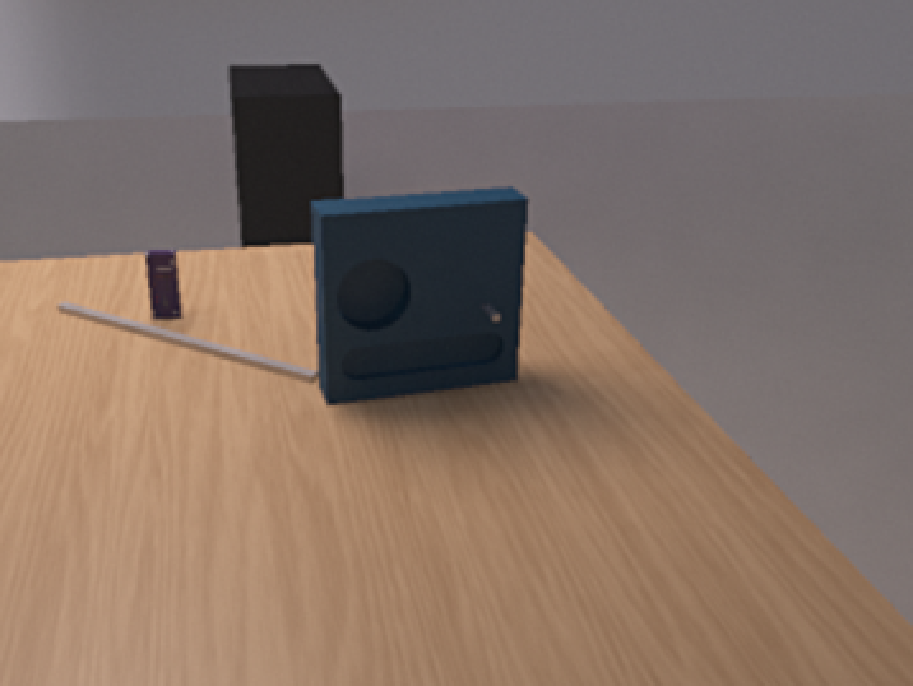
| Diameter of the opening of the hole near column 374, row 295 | 5 cm |
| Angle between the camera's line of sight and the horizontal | 25 deg |
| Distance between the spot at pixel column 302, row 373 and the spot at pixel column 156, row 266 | 17 cm |
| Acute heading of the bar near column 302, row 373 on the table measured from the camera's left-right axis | 27 deg |
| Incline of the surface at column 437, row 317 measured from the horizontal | 90 deg |
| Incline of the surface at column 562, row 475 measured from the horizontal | 0 deg |
